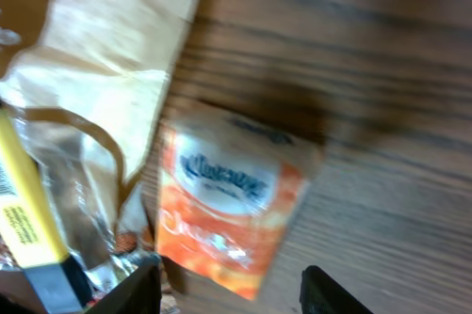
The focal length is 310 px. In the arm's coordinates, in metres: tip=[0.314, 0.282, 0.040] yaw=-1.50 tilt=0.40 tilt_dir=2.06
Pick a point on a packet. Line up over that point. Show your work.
Packet: pixel (239, 167)
Spot straight below the gripper: (253, 236)
Offset right in the image ~ -0.006 m
Offset up in the image ~ 0.028 m
Image right, in the arm's axes = (cos(yaw), sin(yaw)) = (cos(-1.50), sin(-1.50)) = (0.071, -0.997)
Image up, in the arm's axes = (-sin(yaw), cos(yaw)) = (0.997, 0.071)
Move = offset right * image right + offset up * image up = -0.006 * (0.071, -0.997) + 0.028 * (0.997, 0.071) = (0.027, 0.008) m
New position = tip + move = (0.314, 0.282) + (0.027, 0.008) = (0.341, 0.290) m
Distance to move = sqrt(0.027**2 + 0.008**2) = 0.028 m
Already lined up (within 0.02 m)? 0.028 >= 0.02, so no
